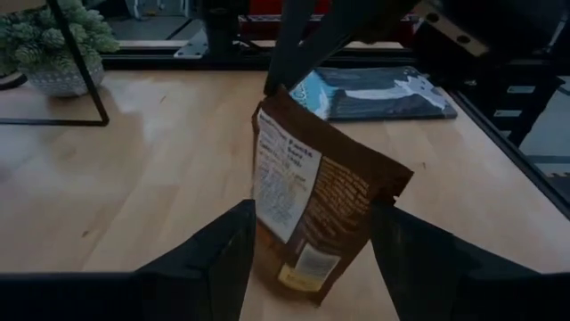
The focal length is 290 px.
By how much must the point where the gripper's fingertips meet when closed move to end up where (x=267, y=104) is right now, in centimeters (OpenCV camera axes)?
(-1.8, -4.4, 1.3)

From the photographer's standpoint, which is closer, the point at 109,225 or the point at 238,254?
the point at 238,254

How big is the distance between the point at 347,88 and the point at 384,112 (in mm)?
79

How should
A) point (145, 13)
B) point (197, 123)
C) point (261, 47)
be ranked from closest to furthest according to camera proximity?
point (197, 123) < point (261, 47) < point (145, 13)

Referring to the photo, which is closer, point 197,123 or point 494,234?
point 494,234

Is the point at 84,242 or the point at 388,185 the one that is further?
the point at 84,242

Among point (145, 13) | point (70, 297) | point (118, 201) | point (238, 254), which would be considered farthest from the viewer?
point (145, 13)

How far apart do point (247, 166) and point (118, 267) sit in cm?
13.8

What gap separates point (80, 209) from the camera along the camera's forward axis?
0.24 metres

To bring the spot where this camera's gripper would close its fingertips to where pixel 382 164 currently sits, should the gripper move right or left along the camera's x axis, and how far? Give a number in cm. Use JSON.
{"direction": "right", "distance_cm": 2.3}

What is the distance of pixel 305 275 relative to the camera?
0.15m

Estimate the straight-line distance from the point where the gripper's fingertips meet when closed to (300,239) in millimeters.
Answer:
34

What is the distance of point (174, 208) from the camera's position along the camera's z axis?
0.804 ft

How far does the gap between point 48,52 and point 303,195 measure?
15.93 inches

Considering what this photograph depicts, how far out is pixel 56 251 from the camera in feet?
0.69

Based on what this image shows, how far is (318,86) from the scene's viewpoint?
0.42 metres

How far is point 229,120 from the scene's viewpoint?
363 mm

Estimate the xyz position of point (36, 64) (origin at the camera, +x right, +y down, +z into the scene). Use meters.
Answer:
(-0.310, -0.122, 0.354)

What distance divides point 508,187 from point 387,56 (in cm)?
33.3

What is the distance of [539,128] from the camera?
6.095 feet

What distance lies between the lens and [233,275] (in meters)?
0.08

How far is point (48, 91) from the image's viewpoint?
1.297 ft

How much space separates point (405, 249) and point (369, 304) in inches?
4.82

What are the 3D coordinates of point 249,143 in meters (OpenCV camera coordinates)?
(-0.042, -0.023, 0.323)

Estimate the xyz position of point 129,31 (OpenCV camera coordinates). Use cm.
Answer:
(-184.2, -153.9, 333.6)

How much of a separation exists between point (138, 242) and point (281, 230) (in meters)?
0.13

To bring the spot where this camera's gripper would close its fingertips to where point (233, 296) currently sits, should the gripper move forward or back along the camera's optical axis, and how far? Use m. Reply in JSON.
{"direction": "back", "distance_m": 0.031}
